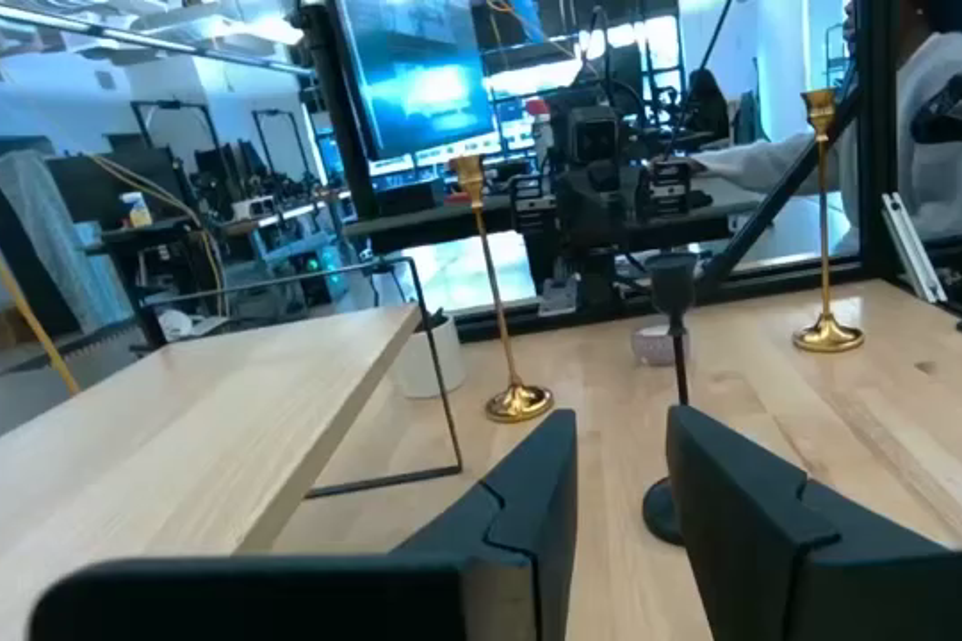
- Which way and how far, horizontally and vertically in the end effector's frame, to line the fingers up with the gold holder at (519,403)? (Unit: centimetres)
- Go 5.3 cm to the left and 20.2 cm down.
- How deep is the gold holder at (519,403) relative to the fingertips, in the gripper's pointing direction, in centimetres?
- About 39.7 cm along the axis.
